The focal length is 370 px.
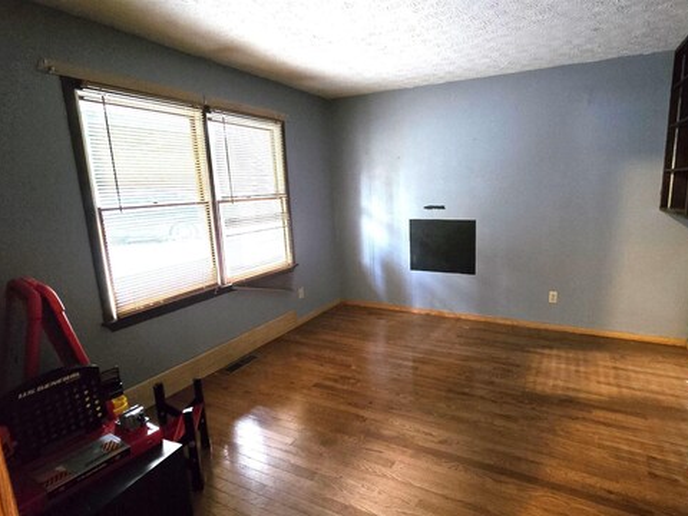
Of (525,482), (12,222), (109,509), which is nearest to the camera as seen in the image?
(109,509)

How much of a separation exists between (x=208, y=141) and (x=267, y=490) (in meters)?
2.45

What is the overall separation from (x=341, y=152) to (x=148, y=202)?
2.36m

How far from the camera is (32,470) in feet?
5.00

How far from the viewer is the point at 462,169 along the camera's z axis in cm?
372

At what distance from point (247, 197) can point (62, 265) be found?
146 centimetres

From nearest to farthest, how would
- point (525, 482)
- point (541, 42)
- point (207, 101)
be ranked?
point (525, 482) → point (541, 42) → point (207, 101)

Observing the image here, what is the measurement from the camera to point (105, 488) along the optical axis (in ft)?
4.95

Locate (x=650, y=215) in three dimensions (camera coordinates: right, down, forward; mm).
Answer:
(2666, -369, 2925)

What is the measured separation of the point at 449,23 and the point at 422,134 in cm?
158

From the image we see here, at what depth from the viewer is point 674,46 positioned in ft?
8.38

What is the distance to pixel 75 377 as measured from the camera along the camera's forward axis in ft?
5.59

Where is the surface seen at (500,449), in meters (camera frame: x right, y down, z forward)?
(0.89, 1.08, 1.99)

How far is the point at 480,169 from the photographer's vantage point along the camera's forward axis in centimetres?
362

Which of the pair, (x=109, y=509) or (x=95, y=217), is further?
(x=95, y=217)

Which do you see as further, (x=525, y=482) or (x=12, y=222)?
(x=12, y=222)

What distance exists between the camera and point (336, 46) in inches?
108

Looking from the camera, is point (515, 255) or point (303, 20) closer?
point (303, 20)

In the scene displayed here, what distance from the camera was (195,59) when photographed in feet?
9.69

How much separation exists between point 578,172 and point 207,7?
10.2ft

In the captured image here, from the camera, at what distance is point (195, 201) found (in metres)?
3.02

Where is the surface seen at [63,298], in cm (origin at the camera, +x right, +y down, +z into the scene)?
(-160, 24, 237)

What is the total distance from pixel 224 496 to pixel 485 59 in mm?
3479
